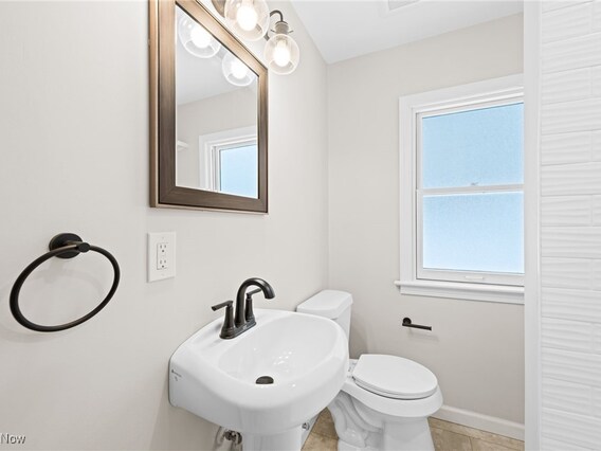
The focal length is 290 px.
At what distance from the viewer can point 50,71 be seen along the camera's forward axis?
21.9 inches

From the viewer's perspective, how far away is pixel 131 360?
71 cm

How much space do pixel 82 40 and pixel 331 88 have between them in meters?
1.70

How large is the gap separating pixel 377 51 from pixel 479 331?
1.85 metres

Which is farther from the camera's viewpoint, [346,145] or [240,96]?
[346,145]

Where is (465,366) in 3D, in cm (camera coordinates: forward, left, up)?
(168, -96, -83)

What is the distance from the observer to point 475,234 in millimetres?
1725

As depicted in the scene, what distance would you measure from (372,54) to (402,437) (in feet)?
7.20

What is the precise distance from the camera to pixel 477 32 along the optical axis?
1655 millimetres

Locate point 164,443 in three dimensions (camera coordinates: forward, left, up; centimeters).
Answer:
(79, 37, -59)

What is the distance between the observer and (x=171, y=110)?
0.79 meters

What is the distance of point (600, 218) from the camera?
75 centimetres

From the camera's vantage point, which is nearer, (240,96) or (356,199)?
(240,96)

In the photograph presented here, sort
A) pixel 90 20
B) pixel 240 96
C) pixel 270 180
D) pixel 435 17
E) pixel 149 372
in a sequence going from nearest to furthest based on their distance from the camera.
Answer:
1. pixel 90 20
2. pixel 149 372
3. pixel 240 96
4. pixel 270 180
5. pixel 435 17

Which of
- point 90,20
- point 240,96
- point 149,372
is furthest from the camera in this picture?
point 240,96

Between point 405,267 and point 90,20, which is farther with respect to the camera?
point 405,267

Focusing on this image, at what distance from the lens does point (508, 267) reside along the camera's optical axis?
5.40 ft

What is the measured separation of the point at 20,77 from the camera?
0.52 meters

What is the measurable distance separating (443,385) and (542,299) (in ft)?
3.92

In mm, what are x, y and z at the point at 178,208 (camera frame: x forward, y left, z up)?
(819, 343, 49)

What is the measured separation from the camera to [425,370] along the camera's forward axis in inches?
56.5

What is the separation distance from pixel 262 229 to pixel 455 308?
1258 millimetres

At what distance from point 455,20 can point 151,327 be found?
2.10 meters
